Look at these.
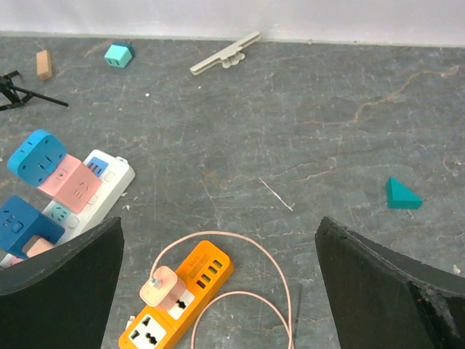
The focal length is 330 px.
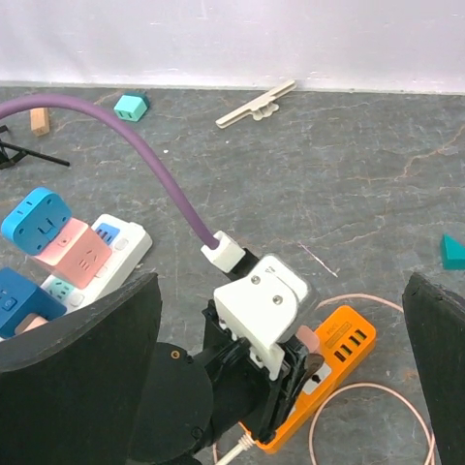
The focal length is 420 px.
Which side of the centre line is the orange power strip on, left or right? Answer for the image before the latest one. left
